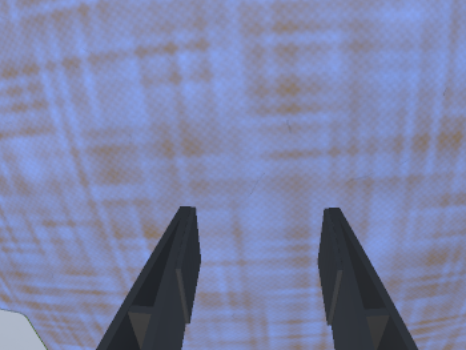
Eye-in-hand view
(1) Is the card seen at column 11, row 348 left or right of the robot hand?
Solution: Left.
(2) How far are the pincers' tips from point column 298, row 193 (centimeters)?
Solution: 2.1 cm.
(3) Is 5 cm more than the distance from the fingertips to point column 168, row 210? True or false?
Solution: True.
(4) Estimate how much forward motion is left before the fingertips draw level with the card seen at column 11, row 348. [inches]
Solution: 0.8 in.
